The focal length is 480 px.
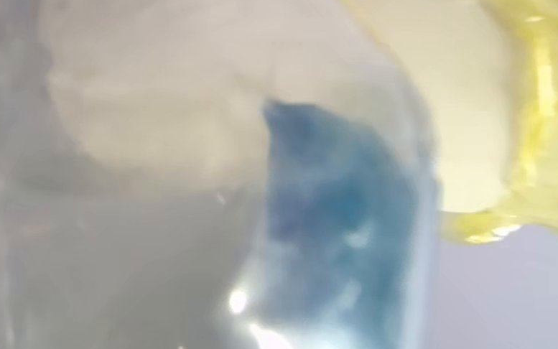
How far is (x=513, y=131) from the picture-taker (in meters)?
0.217

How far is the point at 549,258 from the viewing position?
74.0 centimetres

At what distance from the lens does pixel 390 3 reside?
20.7 centimetres

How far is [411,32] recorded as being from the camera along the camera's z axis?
20.8 cm

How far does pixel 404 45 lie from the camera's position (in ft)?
0.692

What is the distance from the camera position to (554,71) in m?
0.196

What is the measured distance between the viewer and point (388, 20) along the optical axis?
8.24 inches

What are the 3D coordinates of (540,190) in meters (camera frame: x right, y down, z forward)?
(0.098, 0.003, 0.239)

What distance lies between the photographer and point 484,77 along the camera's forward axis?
20.7 centimetres

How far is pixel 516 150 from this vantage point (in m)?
0.224

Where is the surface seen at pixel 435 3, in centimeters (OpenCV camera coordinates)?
(5.5, -6.1, 20.1)
